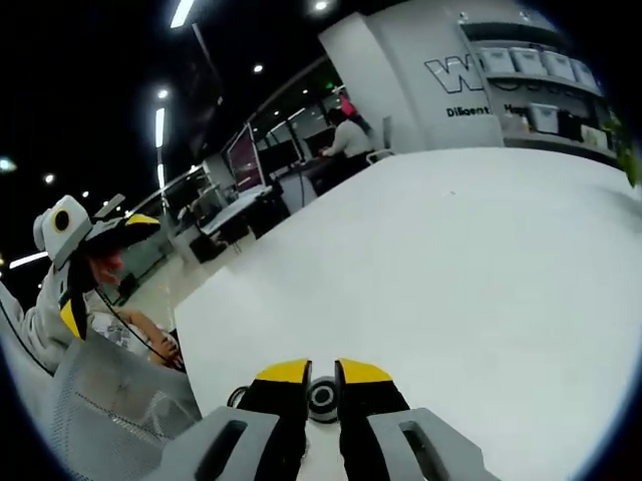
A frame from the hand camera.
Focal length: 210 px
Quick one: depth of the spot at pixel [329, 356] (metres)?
Its depth is about 0.204 metres.
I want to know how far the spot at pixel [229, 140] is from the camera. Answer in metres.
That's 3.977 metres.
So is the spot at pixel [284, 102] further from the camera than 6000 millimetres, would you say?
No
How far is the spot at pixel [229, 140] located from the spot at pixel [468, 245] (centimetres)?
Somewhere around 511.0 centimetres.
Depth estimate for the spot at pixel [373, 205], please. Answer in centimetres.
That's 50.2 centimetres.
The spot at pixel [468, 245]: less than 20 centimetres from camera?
No
